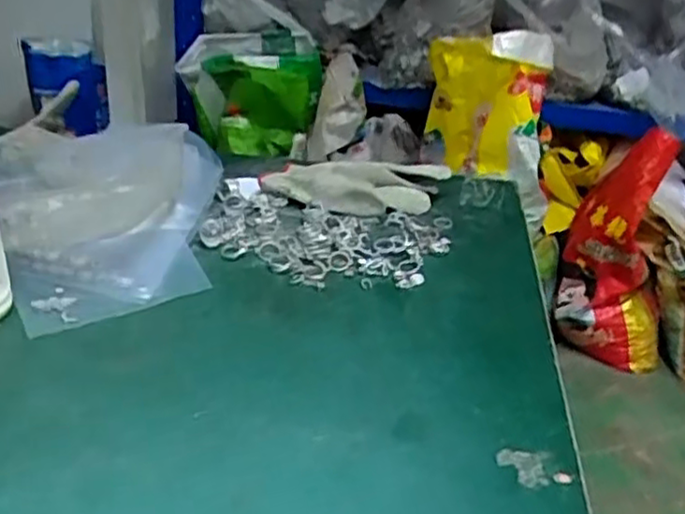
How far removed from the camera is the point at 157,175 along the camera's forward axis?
27.46 inches

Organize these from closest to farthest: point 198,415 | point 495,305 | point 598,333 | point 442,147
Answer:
point 198,415, point 495,305, point 442,147, point 598,333

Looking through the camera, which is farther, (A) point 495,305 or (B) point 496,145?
(B) point 496,145

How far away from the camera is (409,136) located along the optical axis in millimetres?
1925

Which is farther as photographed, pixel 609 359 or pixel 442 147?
pixel 609 359

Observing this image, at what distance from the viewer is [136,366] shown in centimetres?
52.4

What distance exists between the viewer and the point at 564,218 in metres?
1.89

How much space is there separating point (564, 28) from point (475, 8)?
0.730 feet

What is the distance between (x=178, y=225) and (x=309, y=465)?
1.005 ft

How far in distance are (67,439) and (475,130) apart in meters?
1.34

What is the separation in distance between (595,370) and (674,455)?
29.7cm

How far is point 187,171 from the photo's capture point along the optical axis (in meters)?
0.73

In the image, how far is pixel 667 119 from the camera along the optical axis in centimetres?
165.8

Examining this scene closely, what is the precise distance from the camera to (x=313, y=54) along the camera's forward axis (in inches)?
71.41

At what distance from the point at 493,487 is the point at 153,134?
44.3 centimetres

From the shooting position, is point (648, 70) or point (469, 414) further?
point (648, 70)

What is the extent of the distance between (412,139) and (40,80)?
107.8 centimetres

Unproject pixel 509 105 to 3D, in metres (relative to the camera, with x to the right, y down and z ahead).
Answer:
(0.376, -0.341, 1.613)

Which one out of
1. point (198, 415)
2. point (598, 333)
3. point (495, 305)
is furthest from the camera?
point (598, 333)

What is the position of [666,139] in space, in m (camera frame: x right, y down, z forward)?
(0.700, -0.252, 1.549)

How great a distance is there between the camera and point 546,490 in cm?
44.6

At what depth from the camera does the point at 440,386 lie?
1.735ft

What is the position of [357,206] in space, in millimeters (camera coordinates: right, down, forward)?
(16, -53, 756)
